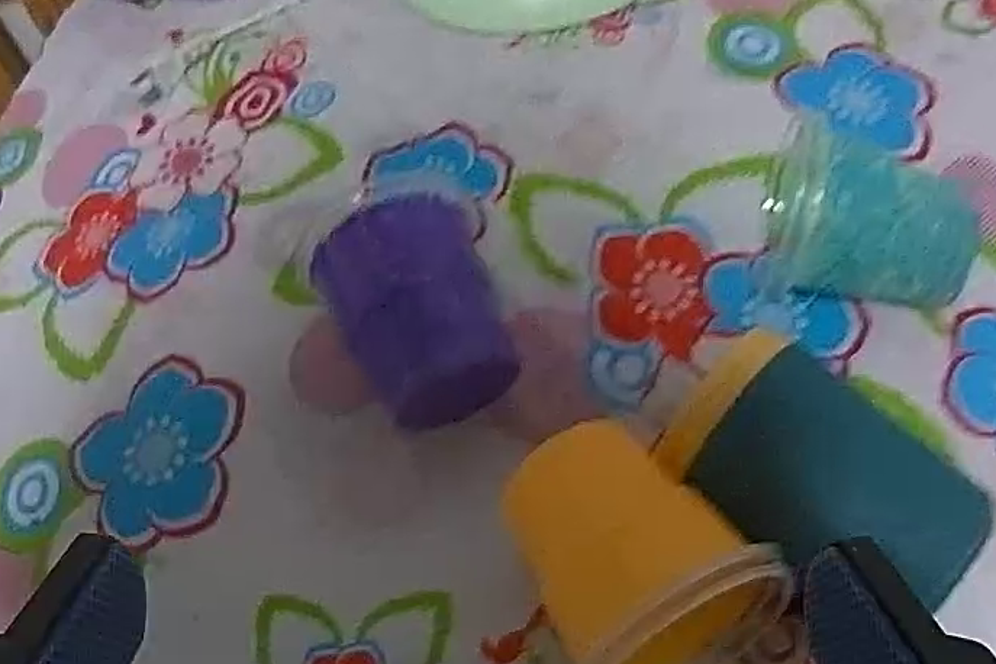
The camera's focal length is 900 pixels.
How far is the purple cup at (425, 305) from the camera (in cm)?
34.0
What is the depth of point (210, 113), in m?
0.50
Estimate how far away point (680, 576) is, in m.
0.24
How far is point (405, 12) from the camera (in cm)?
52.5
